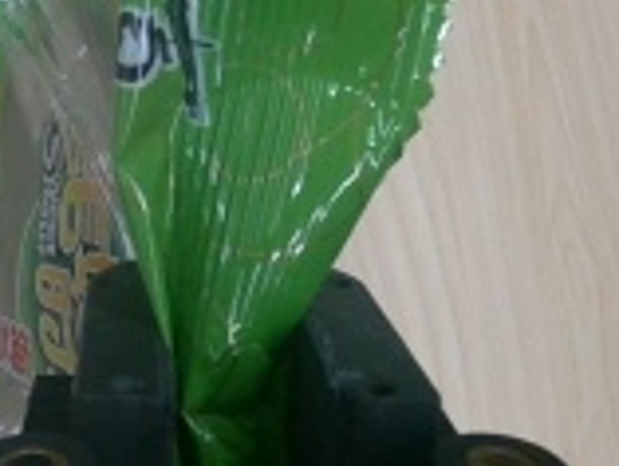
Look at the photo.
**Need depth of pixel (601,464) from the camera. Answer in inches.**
Approx. 15.5 in

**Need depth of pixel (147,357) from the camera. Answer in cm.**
Approx. 7.8 cm

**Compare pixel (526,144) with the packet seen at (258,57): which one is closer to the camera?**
The packet seen at (258,57)

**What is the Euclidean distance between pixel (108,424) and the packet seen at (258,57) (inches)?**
Approx. 1.5 in

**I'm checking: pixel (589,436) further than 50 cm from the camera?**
No

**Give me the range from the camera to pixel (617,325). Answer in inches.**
Approx. 16.0 in

